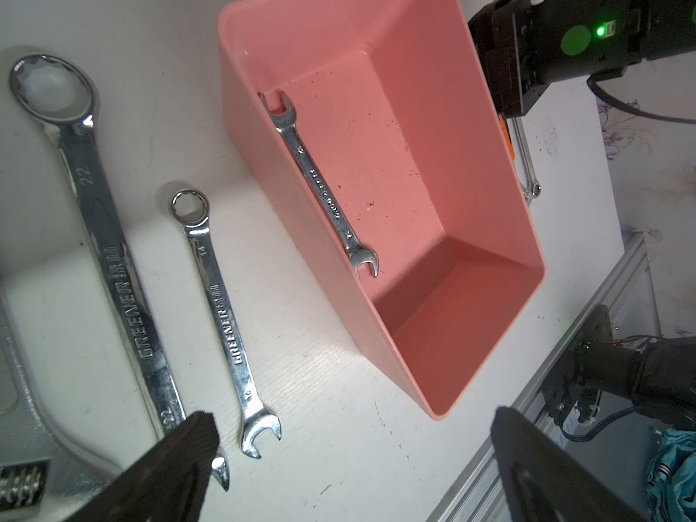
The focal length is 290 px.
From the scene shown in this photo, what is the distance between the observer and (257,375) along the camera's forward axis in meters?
0.21

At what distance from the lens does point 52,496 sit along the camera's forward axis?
0.15 meters

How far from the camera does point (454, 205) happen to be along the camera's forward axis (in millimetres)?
267

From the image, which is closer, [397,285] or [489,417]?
[397,285]

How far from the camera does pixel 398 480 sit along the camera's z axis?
0.28 metres

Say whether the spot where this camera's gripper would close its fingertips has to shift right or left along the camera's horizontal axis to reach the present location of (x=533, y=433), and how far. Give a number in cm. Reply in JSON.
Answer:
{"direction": "right", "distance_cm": 4.7}

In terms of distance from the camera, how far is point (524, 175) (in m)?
0.36

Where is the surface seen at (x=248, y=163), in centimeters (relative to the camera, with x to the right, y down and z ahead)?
(-6.7, -6.2, 20.1)

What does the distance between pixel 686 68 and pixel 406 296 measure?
59.6cm

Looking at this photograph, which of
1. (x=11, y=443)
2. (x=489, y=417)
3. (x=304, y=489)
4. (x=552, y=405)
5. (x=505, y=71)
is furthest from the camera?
(x=552, y=405)

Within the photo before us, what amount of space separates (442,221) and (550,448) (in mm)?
233

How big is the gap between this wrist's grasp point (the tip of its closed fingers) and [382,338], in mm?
75

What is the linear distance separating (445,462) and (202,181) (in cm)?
33.4

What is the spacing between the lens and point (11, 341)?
0.490 feet

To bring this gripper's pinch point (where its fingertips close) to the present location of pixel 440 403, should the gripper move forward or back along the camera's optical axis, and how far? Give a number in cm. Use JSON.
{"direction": "forward", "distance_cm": 9.3}

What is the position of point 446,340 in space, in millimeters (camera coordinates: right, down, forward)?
(79, 59, 231)

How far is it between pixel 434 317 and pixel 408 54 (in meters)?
0.20

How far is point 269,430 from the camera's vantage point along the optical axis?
8.49 inches

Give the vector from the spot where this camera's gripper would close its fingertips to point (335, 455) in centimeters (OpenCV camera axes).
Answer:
(-1.3, 10.0, 14.7)

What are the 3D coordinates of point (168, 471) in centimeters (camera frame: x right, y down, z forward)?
(-4.4, 4.9, 7.4)

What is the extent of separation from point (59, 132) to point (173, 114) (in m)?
0.06

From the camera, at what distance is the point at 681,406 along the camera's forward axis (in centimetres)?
32.4

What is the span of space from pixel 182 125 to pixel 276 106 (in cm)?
6.4

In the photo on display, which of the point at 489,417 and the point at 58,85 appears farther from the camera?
the point at 489,417

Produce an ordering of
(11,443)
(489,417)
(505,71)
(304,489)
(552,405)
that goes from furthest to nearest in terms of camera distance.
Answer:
(552,405) → (489,417) → (304,489) → (505,71) → (11,443)

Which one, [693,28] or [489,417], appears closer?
[693,28]

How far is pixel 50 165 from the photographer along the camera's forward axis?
15.6 cm
